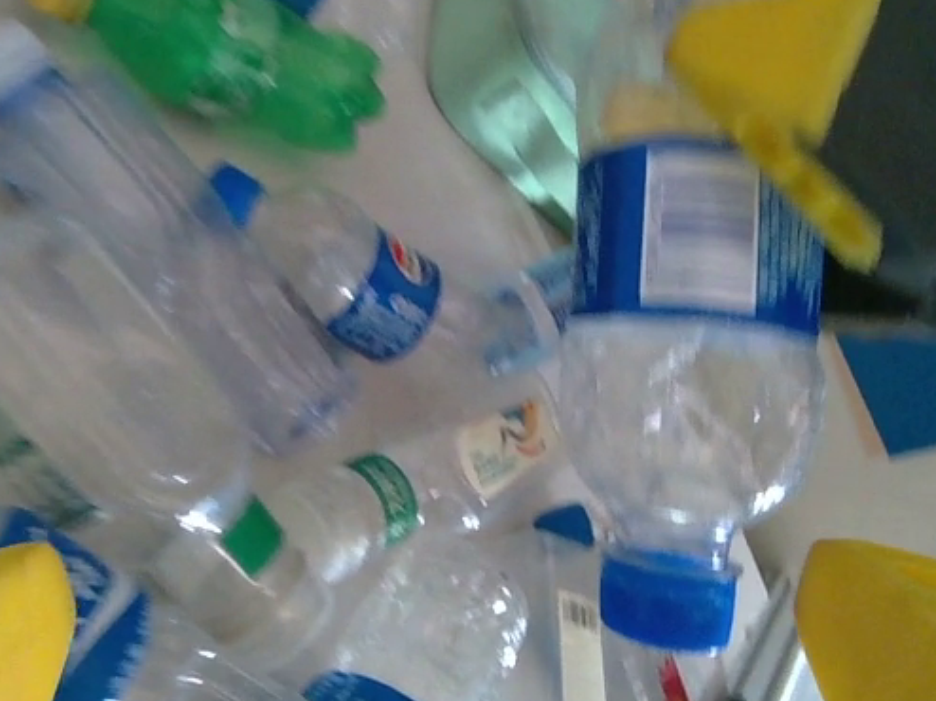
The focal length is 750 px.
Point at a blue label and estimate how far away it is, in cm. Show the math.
Location: (686, 233)
Endpoints: (579, 221), (819, 242)
Apparent size = sqrt((819 - 579)^2 + (242 - 221)^2) = 241 px
True size: about 5.3 cm
Distance from the camera = focal length * true size / apparent size = 750 * 5.3 / 241 = 16.5 cm
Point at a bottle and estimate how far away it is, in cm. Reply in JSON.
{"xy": [211, 48], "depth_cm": 31.1}
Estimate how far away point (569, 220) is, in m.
0.59
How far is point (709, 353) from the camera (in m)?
0.16
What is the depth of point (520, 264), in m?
0.54
